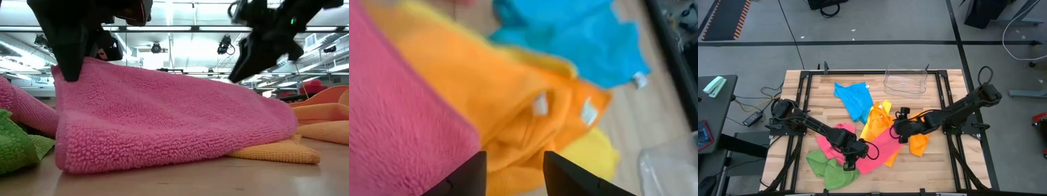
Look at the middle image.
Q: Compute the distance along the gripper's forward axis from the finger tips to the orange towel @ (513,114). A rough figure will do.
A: About 8 centimeters, forward only.
